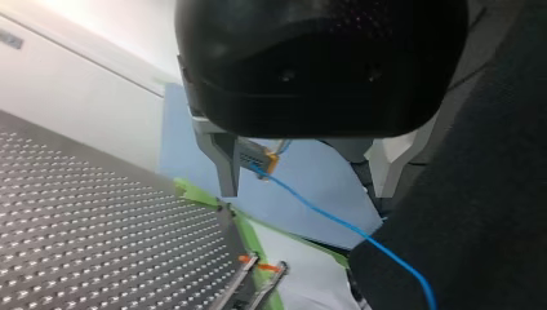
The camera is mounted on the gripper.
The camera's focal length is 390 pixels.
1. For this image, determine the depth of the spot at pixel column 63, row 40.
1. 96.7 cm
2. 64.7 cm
1.
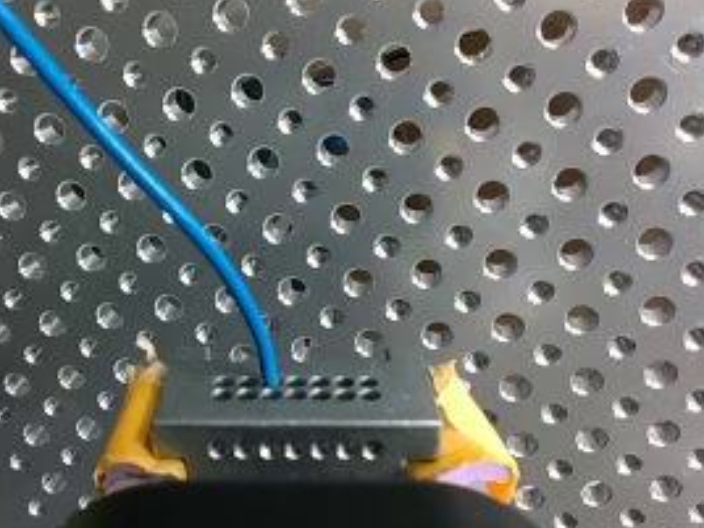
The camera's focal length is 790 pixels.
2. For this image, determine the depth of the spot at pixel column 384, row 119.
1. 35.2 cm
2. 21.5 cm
2.
